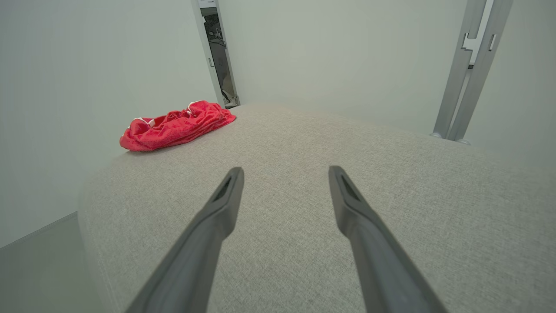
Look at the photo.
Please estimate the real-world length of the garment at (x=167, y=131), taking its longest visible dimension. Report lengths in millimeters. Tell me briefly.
The physical length of the garment at (x=167, y=131) comes to roughly 248 millimeters.
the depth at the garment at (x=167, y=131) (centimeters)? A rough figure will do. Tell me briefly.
The garment at (x=167, y=131) appears at a camera distance of 42 centimeters.
